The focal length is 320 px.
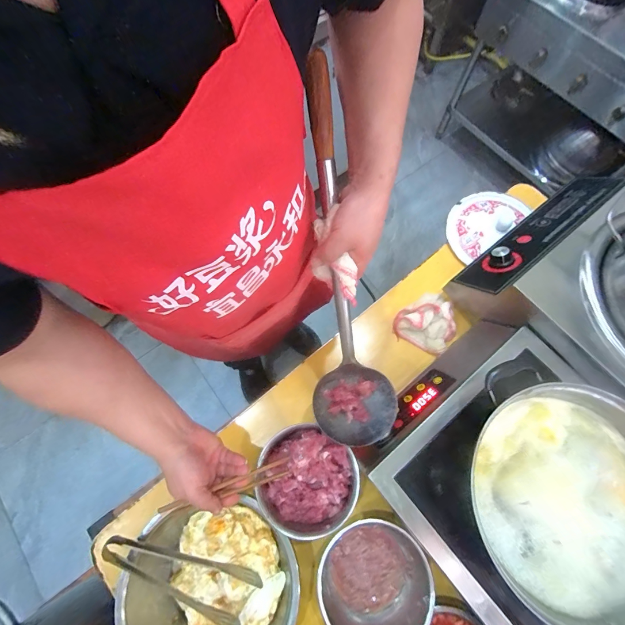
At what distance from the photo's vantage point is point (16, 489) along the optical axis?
1.171 metres

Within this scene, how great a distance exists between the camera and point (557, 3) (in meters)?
1.058

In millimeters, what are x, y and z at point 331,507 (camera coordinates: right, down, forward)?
(29, 303, 504)

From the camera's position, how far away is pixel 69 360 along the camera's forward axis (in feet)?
1.204

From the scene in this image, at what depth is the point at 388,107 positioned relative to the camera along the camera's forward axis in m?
0.355

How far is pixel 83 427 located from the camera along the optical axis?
1272 mm

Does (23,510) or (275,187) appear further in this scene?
(23,510)

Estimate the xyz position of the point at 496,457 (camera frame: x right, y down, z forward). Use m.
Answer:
(0.249, 0.196, 0.439)

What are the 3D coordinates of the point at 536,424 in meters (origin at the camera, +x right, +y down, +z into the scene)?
(0.313, 0.157, 0.453)

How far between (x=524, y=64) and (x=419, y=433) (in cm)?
140.7

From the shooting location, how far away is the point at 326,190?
0.410 metres

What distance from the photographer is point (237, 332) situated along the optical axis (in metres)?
0.525

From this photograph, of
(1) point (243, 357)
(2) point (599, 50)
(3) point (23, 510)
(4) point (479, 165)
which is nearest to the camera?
(1) point (243, 357)

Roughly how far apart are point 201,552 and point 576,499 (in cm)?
55.2

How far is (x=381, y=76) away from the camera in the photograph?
1.130ft

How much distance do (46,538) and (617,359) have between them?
164.6 cm

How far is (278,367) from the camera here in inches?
51.14

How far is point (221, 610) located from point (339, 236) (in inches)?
23.26

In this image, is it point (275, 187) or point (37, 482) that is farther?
point (37, 482)

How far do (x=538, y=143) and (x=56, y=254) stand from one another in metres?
1.796

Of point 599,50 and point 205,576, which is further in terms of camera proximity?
point 599,50

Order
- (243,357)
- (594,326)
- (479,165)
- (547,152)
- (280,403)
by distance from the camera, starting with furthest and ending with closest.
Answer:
1. (479,165)
2. (547,152)
3. (243,357)
4. (280,403)
5. (594,326)

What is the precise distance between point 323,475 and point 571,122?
5.336 ft
